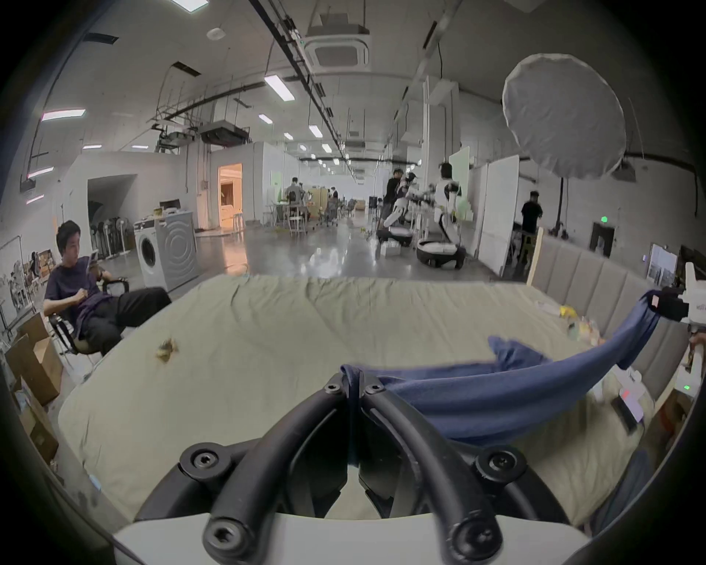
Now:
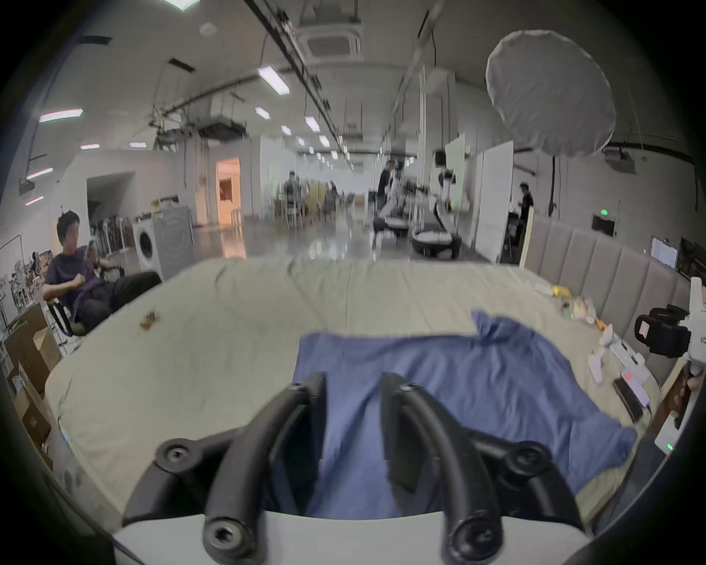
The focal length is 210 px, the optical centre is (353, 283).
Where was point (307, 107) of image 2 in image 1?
[311, 115]
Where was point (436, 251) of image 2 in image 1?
[441, 261]
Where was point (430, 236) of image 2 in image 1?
[435, 247]
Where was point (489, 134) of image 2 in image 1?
[490, 143]
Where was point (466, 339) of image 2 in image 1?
[486, 366]
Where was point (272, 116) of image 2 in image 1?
[275, 122]
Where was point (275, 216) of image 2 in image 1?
[276, 221]
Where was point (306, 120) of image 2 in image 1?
[309, 128]
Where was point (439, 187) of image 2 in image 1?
[445, 199]
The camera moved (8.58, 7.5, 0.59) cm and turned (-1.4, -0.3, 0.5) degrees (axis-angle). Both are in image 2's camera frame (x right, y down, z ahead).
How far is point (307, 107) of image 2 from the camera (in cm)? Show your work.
In image 1: (311, 115)
Lens distortion: too large to triangulate
Depth by eye ≈ 531.7 cm
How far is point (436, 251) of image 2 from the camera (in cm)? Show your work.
In image 1: (441, 261)
Lens distortion: small
With the camera's turn undone = (441, 261) rotated by (1.4, 0.3, -0.5) degrees = (442, 255)
Disparity in x = 442 − 436 = 6 px, too small to triangulate
Depth by eye ≈ 278.0 cm
